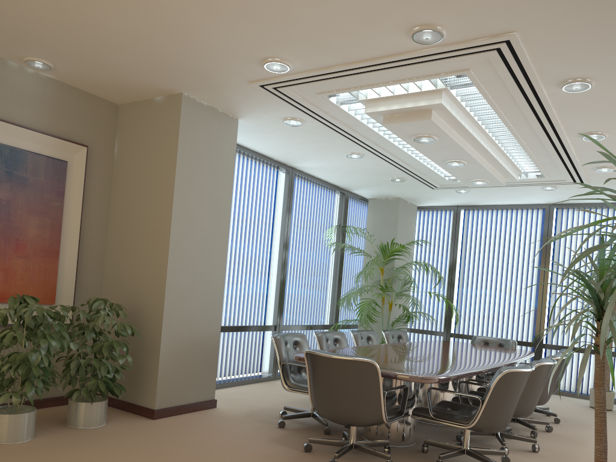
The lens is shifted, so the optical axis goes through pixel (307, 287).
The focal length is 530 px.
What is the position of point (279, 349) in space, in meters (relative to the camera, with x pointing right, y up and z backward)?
(-0.27, -0.60, -5.07)

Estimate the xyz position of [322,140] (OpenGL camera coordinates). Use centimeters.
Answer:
(16, 169, -610)

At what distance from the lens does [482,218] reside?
9326mm

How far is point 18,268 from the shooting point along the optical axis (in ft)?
15.3

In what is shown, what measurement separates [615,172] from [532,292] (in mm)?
2801

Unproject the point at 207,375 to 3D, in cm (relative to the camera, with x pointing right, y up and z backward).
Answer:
(-103, -91, -545)

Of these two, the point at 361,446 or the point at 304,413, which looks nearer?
the point at 361,446

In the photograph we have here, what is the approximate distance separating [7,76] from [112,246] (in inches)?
68.0

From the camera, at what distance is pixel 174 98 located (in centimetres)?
499

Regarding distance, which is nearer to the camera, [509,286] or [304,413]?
[304,413]

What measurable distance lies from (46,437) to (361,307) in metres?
5.55

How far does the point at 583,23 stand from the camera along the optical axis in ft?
10.5

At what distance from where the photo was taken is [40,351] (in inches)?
162

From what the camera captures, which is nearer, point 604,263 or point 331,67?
point 604,263

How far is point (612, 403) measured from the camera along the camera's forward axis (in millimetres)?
7352

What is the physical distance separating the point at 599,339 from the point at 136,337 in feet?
13.4

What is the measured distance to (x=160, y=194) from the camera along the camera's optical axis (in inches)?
198

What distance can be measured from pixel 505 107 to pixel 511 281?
194 inches

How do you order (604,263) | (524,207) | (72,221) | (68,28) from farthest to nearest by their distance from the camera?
(524,207)
(72,221)
(68,28)
(604,263)

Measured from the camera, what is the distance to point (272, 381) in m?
7.46

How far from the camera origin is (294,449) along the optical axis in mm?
4348

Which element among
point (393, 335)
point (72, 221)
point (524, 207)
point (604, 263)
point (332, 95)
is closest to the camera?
point (604, 263)

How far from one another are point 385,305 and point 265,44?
19.5 feet
